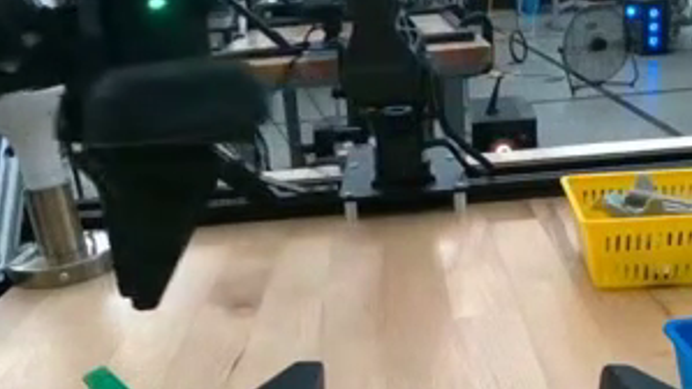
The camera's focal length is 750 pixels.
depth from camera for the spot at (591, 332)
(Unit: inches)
19 inches
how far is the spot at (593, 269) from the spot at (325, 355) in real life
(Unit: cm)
21 centimetres
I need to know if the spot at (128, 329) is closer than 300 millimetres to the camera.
no
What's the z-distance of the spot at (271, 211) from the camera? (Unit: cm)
78 centimetres
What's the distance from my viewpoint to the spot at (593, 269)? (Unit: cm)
54 centimetres
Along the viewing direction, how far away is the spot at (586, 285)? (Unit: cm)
56 centimetres
